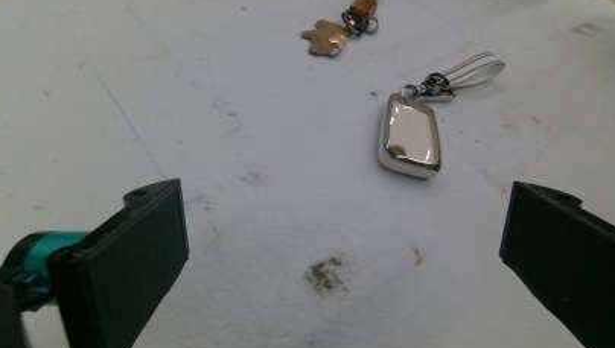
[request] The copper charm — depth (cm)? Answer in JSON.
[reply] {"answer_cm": 29.9}
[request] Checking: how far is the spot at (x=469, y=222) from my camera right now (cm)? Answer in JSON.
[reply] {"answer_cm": 20.8}
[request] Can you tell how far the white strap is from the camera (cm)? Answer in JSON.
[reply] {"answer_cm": 28.3}
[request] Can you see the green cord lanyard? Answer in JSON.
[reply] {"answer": false}
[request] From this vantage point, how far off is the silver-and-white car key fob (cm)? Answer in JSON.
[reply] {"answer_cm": 22.5}
